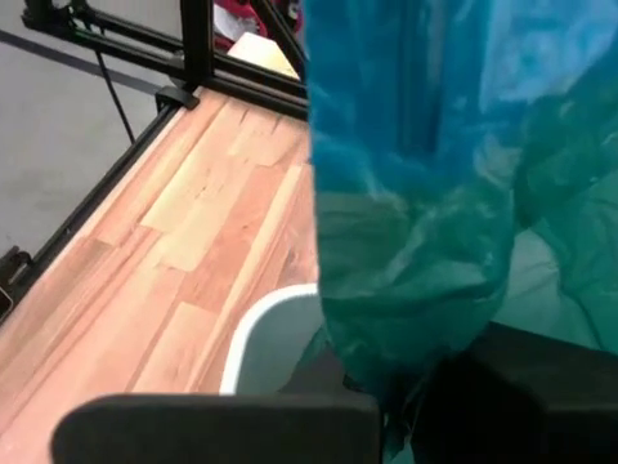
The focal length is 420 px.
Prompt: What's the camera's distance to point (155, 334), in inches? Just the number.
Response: 17.0

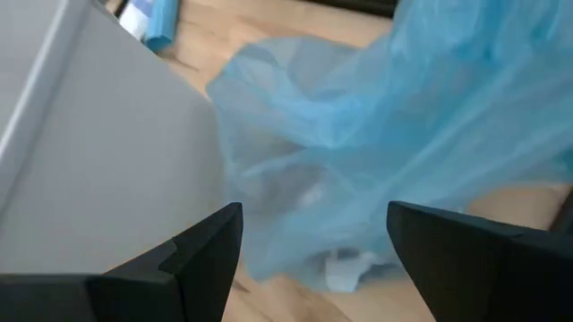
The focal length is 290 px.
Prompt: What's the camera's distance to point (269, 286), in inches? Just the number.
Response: 14.5

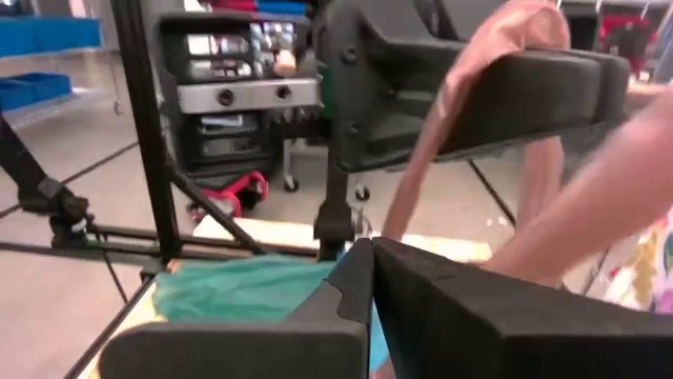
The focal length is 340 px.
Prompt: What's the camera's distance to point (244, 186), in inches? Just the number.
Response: 92.9

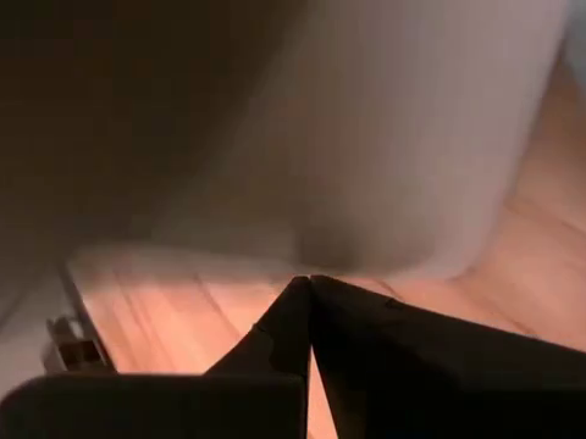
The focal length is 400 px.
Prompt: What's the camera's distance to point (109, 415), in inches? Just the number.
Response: 1.4

